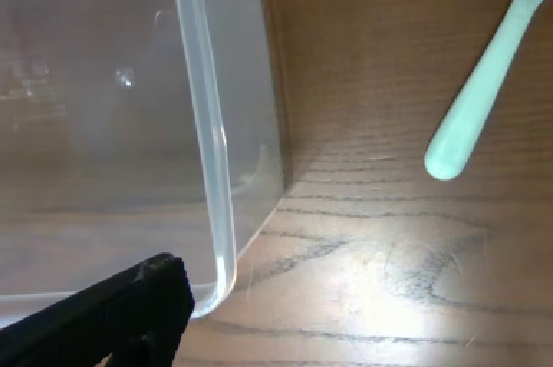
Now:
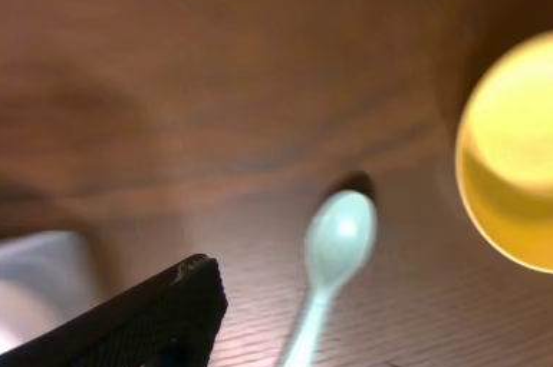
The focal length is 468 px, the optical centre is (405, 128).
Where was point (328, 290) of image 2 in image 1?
[531, 3]
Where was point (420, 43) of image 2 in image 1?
out of view
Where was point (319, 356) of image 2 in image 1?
[506, 87]
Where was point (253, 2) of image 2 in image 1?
out of view
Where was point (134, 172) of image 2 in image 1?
out of view
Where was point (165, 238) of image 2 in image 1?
out of view
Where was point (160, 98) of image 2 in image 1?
out of view
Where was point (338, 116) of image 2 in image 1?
out of view
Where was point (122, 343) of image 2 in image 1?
on the gripper
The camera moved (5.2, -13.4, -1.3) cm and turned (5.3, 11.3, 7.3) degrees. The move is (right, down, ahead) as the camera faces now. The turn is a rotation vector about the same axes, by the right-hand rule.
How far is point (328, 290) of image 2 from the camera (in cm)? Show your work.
Match in image 1: (531, 3)
Lens distortion: small
Corrected for the turn = (531, 3) rotated by (-5.3, -11.3, -7.3) degrees = (421, 43)
Parallax in y = 43 - 290 = -247 px
Pixels from centre = 43 - 128 = -85 px
Depth = (focal length · move down - pixels from centre · move ahead) / parallax = (468 · (-13.4) - (-85) · (-1.3)) / (-247) = (-6271.2 - 110.5) / (-247) = -6381.7 / (-247) = 25.8 cm
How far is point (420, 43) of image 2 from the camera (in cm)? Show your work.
Match in image 1: out of view, so can't triangulate
Depth ≈ 26.0 cm
